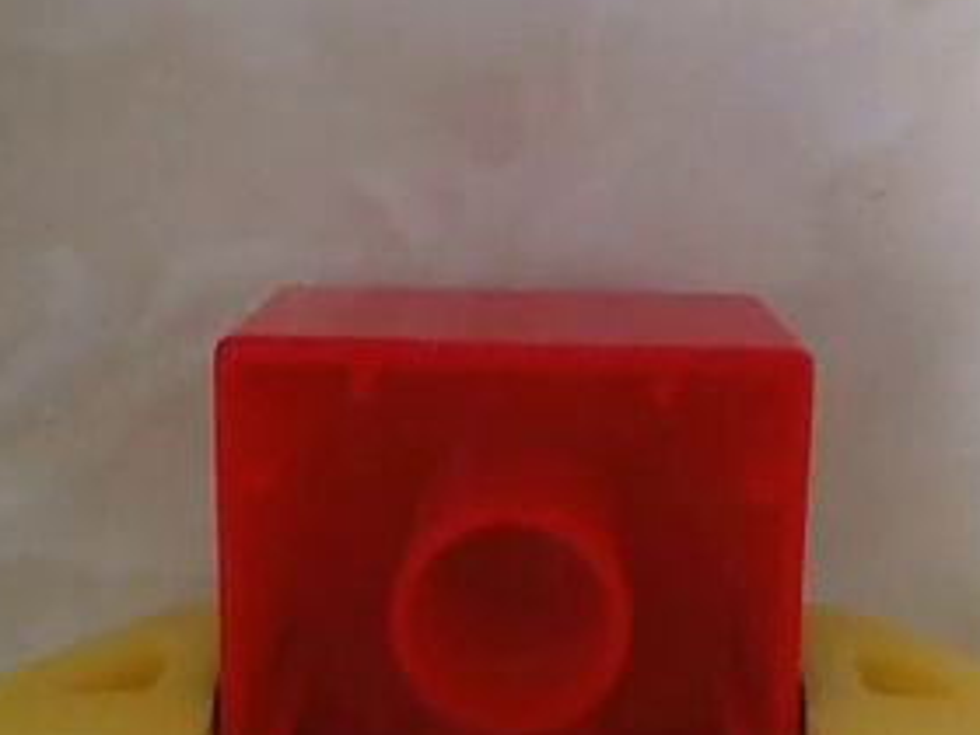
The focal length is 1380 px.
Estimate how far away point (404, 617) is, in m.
0.074
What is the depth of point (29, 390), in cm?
9.8
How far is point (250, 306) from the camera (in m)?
0.097
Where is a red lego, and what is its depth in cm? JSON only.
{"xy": [516, 509], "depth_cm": 7.3}
